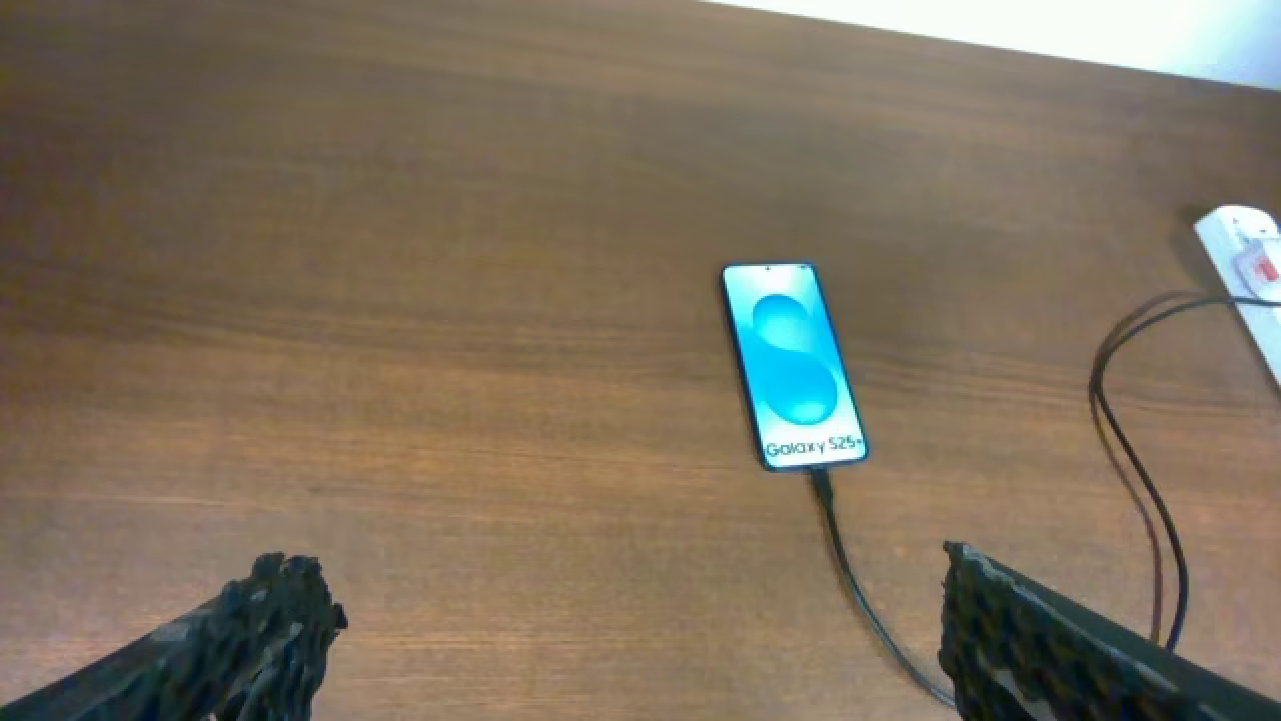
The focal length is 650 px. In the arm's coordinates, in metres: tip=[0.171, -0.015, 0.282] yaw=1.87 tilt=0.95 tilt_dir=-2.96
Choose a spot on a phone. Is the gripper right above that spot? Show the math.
Phone: pixel (803, 409)
Spot straight below the gripper: (553, 672)
Gap right in the picture: about 0.158 m
Gap up in the picture: about 0.164 m
Picture right, in the arm's axes = (cos(yaw), sin(yaw)) = (cos(1.87), sin(1.87)) = (-0.295, 0.956)
Picture up, in the arm's axes = (-sin(yaw), cos(yaw)) = (-0.956, -0.295)
Move = gap right * picture right + gap up * picture up = 0.158 * (-0.295, 0.956) + 0.164 * (-0.956, -0.295) = (-0.203, 0.103) m
New position = tip + move = (0.171, -0.015) + (-0.203, 0.103) = (-0.032, 0.088) m
Length of the move = sqrt((-0.203)^2 + 0.103^2) = 0.228 m
Lined up (within 0.02 m)? 0.228 >= 0.02, so no
